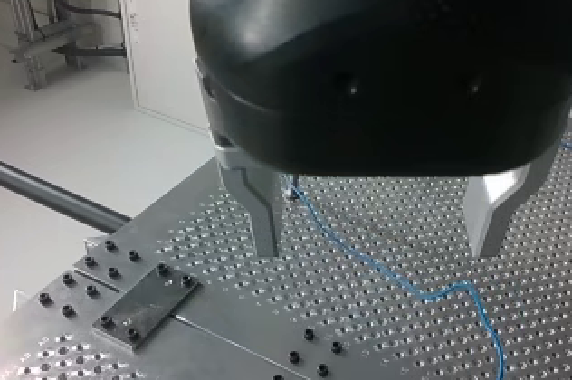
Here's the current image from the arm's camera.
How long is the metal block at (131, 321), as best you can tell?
9.5 centimeters.
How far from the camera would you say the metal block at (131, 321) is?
52.0 centimeters.
